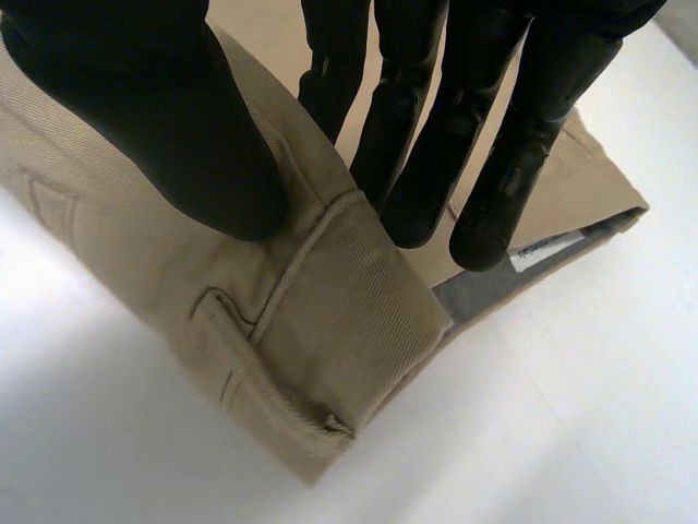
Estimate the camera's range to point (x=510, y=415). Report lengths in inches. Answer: 8.8 inches
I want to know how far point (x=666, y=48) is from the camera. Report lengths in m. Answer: 0.530 metres
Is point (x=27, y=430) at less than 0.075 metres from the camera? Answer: no
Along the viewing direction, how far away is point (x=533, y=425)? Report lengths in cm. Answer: 22.6 centimetres
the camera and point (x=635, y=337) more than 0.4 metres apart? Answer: no
